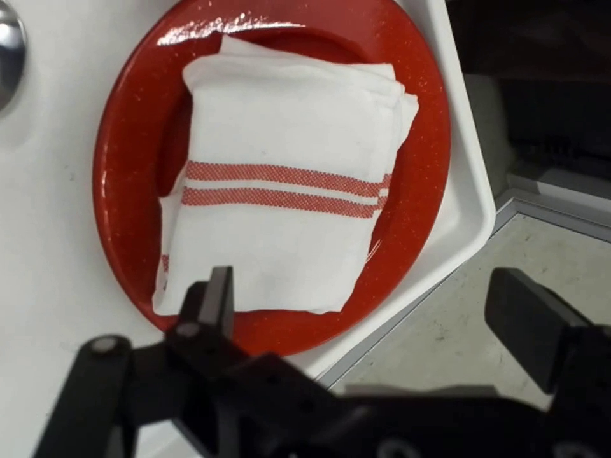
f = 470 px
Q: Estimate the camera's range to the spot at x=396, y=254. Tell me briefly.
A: In this image, the depth of the spot at x=396, y=254 is roughly 36.7 cm.
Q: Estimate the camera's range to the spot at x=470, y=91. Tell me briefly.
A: In this image, the depth of the spot at x=470, y=91 is roughly 144.1 cm.
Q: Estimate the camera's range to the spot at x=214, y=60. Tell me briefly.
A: In this image, the depth of the spot at x=214, y=60 is roughly 24.6 cm.
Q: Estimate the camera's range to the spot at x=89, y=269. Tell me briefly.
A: In this image, the depth of the spot at x=89, y=269 is roughly 28.3 cm.
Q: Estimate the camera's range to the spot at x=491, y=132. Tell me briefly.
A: In this image, the depth of the spot at x=491, y=132 is roughly 154.9 cm.
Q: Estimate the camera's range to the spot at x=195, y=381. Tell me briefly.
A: In this image, the depth of the spot at x=195, y=381 is roughly 10.5 cm.
